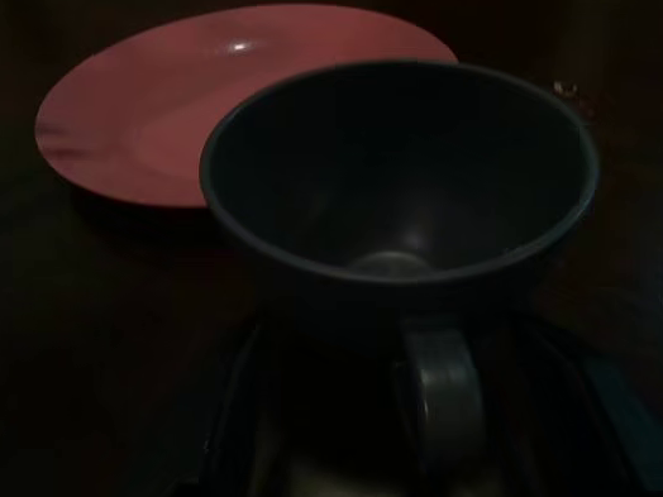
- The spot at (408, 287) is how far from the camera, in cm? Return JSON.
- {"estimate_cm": 9.0}
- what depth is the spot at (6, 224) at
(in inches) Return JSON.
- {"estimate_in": 8.4}
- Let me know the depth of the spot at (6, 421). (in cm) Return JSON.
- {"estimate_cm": 14.5}
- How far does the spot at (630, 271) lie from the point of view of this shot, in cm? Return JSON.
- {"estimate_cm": 17.0}
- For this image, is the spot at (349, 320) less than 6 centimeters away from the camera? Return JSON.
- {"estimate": false}
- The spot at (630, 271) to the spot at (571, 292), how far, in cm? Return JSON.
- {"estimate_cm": 2.4}
